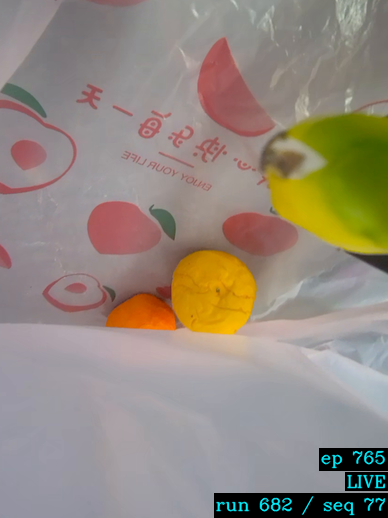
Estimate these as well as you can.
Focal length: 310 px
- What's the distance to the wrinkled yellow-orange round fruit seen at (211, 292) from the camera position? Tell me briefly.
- Estimated at 250 mm.
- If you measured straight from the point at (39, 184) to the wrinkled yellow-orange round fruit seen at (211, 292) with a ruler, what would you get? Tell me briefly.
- I'd say 140 mm.
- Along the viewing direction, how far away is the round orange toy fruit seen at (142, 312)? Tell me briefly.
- The depth is 284 mm.
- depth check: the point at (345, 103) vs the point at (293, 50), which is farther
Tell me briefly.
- It would be the point at (345, 103).
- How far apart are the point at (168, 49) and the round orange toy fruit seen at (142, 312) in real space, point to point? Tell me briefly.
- Estimated: 207 mm.
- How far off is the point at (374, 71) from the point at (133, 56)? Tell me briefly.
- Just about 152 mm.
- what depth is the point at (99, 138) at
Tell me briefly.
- I'd say 184 mm.
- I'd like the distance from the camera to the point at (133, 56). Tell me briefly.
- Somewhere near 154 mm.
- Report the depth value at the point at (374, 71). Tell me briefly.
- 195 mm, roughly.
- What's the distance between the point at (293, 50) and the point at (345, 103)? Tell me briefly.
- It comes to 58 mm.
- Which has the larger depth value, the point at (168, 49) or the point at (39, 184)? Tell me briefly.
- My answer is the point at (39, 184).
